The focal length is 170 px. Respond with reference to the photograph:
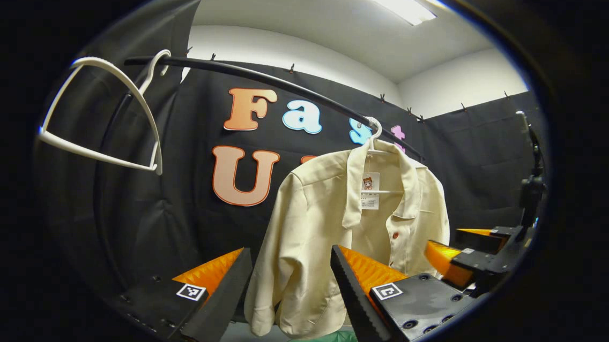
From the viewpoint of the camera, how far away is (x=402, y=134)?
101.2 cm

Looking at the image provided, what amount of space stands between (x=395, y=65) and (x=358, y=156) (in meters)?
2.513

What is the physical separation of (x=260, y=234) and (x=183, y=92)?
0.991 metres

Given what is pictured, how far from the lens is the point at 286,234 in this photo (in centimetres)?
30.6

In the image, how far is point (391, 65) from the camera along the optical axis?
1757 millimetres

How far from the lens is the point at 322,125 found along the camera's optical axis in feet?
3.118

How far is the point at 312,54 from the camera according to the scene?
1.386 m

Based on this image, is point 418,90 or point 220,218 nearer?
point 220,218

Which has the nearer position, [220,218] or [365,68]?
[220,218]

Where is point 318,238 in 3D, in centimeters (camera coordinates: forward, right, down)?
(32.2, 3.1, 15.5)

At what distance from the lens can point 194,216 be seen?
2.227 feet

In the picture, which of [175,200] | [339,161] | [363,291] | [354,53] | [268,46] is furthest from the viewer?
[354,53]

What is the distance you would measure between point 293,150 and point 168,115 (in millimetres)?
730

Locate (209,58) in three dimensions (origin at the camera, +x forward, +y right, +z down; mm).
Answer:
(820, -654, -916)

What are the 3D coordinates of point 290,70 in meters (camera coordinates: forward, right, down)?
(0.966, -0.081, -0.769)

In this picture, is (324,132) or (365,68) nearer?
(324,132)

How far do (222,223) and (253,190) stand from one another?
24.0 cm

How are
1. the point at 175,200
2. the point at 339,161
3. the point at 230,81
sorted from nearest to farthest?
the point at 339,161
the point at 175,200
the point at 230,81

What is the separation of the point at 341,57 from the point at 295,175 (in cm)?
207.3

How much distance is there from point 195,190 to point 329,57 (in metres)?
1.935

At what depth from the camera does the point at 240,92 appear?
833 mm

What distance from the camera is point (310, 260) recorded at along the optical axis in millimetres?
301

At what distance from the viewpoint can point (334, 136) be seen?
95.6 cm
